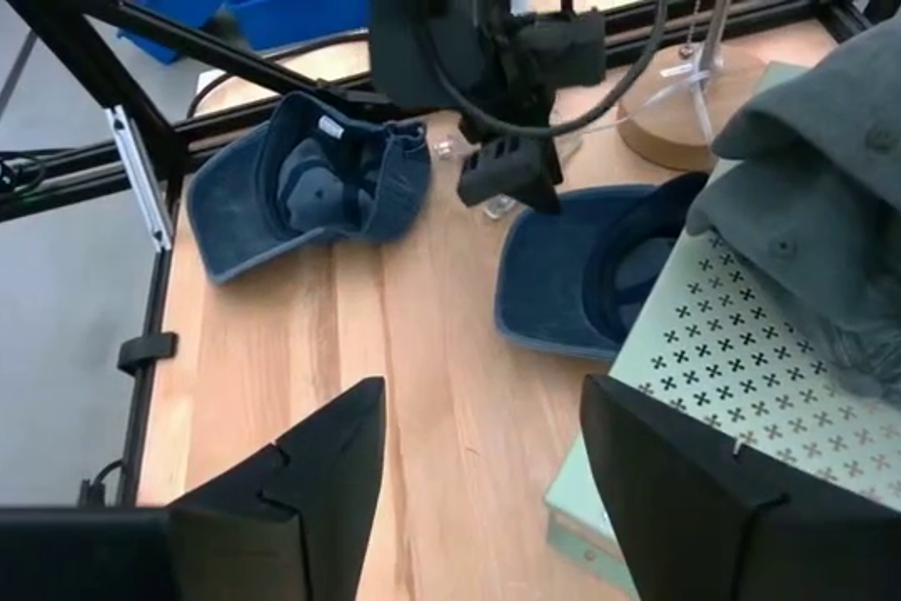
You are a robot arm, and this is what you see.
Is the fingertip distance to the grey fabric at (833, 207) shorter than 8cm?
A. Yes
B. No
B. No
